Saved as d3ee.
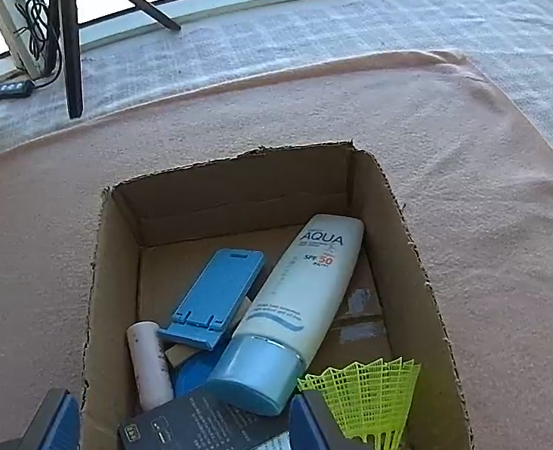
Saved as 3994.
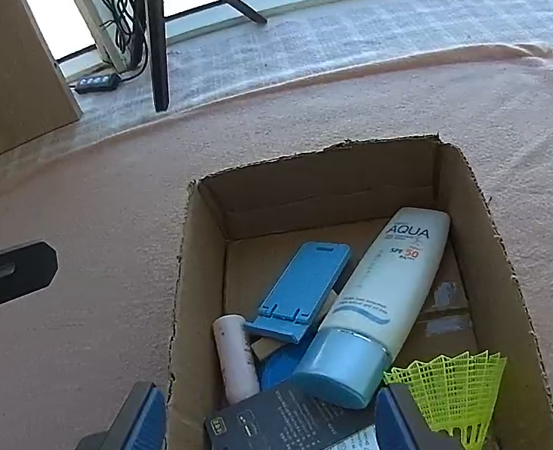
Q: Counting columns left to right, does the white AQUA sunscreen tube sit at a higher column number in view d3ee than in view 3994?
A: no
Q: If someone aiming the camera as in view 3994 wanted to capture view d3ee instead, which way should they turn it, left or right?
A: right
